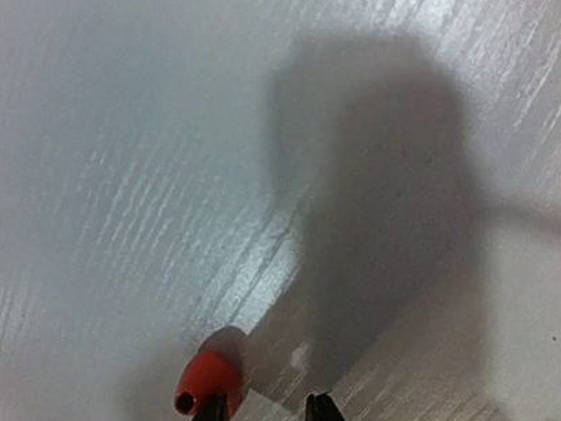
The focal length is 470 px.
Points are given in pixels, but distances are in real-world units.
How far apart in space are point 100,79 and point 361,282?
7.0cm

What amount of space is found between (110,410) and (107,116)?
0.085 metres

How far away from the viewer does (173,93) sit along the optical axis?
0.091m

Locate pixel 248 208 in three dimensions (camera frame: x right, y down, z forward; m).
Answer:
(-0.006, 0.000, 0.094)

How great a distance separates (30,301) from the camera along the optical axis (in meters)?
0.119

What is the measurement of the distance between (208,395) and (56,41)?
88 millimetres

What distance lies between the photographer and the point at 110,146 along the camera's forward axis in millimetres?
98

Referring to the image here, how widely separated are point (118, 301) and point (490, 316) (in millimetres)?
85

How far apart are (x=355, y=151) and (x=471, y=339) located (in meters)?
0.046

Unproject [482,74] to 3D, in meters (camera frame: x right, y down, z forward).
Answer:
(0.036, -0.024, 0.075)

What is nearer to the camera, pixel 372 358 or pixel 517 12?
pixel 517 12

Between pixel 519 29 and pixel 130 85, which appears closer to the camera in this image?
pixel 519 29

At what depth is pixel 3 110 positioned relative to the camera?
10.4cm

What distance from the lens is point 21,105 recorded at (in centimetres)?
10.2

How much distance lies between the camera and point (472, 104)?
77 mm

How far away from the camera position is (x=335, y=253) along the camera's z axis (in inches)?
3.60

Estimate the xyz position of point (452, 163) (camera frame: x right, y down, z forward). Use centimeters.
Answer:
(3.1, -0.8, 8.1)

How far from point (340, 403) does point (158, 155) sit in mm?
69

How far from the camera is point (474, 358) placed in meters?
0.090

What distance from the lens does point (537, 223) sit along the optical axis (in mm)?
80

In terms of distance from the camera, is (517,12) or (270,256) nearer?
(517,12)
